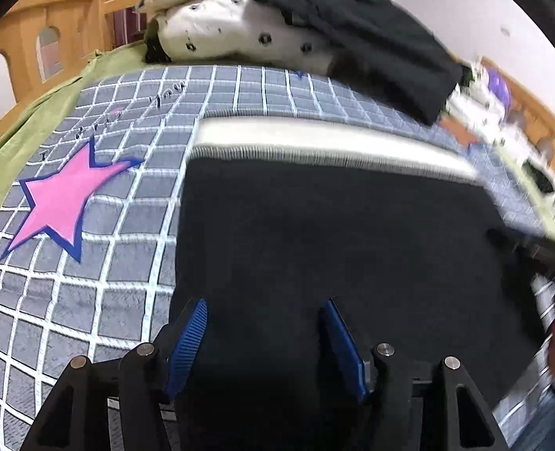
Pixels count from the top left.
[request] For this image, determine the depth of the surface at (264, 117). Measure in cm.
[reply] 18.6 cm or so.
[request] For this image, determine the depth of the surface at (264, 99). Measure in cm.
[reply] 32.6 cm or so.
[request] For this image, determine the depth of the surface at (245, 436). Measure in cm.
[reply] 7.5 cm or so.
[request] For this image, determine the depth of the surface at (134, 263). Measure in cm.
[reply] 14.5 cm or so.
